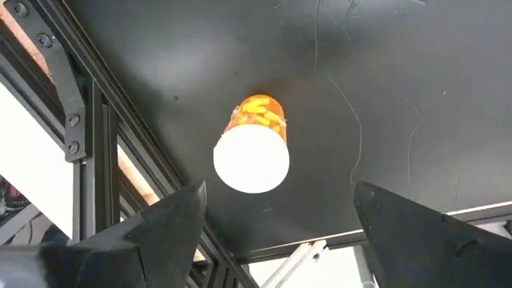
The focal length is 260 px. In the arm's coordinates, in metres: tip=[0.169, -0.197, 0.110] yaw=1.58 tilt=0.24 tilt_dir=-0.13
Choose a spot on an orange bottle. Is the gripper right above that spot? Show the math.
Orange bottle: at (255, 144)
Where the gripper would land: (279, 140)
Error right in the picture ≈ -0.013 m
Error up in the picture ≈ -0.002 m
Picture right, in the arm's axes = (cos(yaw), sin(yaw)) = (cos(1.58), sin(1.58)) = (-0.009, 1.000)
Picture up, in the arm's axes = (-sin(yaw), cos(yaw)) = (-1.000, -0.009)
Move = error right * picture right + error up * picture up = -0.013 * (-0.009, 1.000) + (-0.002) * (-1.000, -0.009) = (0.002, -0.013) m
Target = tip + move = (0.169, -0.197) + (0.002, -0.013) = (0.171, -0.210) m
Length of the move = sqrt(0.002^2 + (-0.013)^2) = 0.013 m
Lined up (within 0.02 m)? 0.013 < 0.02, so yes
